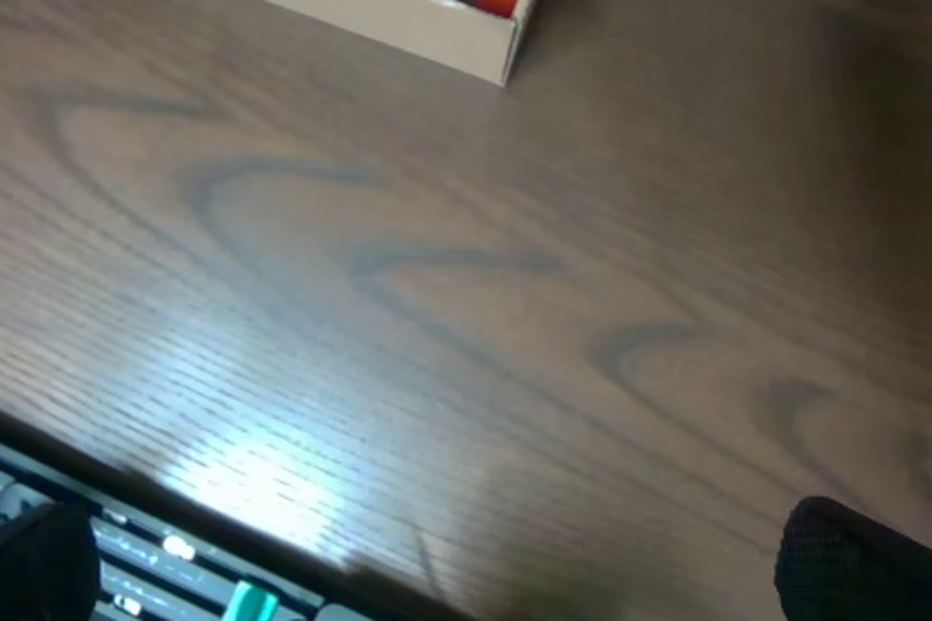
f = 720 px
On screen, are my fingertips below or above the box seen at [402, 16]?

below

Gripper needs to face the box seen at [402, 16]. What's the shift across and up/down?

1.5 cm left, 5.0 cm up

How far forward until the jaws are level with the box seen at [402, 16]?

26.6 cm

